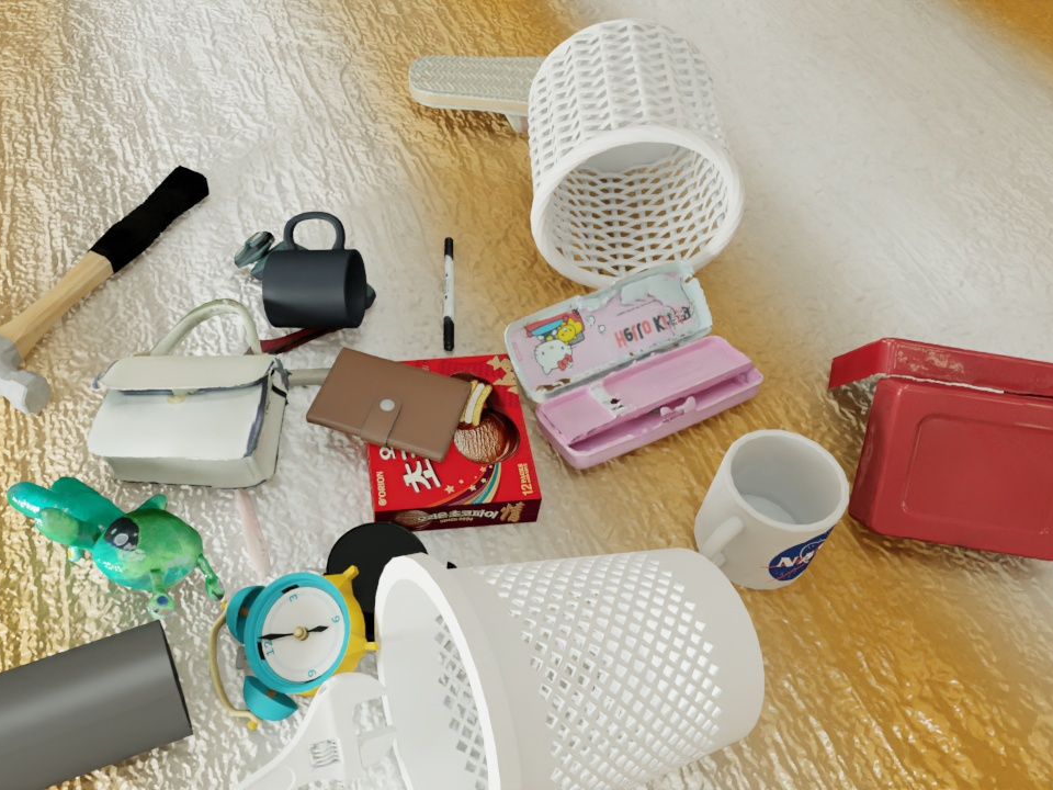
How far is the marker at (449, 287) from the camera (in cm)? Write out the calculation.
Edge pixels: (448, 236), (448, 352)
Real span across the view ~ 11.2 cm
Span in pixels = 352 - 236 = 116 px
Focal length ~ 1010 px
Distance from the camera = focal length * real span / span in pixels = 1010 * 11.2 / 116 = 97.5 cm
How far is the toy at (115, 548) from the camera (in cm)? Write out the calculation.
Edge pixels: (51, 485), (222, 598)
Real span across the view ~ 15.5 cm
Span in pixels = sqrt((222 - 51)**2 + (598 - 485)**2) = 205 px
Distance from the camera = focal length * real span / span in pixels = 1010 * 15.5 / 205 = 76.4 cm
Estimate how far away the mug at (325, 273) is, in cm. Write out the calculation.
Edge pixels: (315, 211), (315, 328)
Real span across the view ~ 10.6 cm
Span in pixels = 328 - 211 = 117 px
Distance from the camera = focal length * real span / span in pixels = 1010 * 10.6 / 117 = 91.5 cm
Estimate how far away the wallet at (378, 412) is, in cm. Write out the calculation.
Edge pixels: (321, 384), (459, 423)
Real span across the view ~ 12.0 cm
Span in pixels = sqrt((459 - 321)**2 + (423 - 384)**2) = 143 px
Distance from the camera = focal length * real span / span in pixels = 1010 * 12.0 / 143 = 84.8 cm
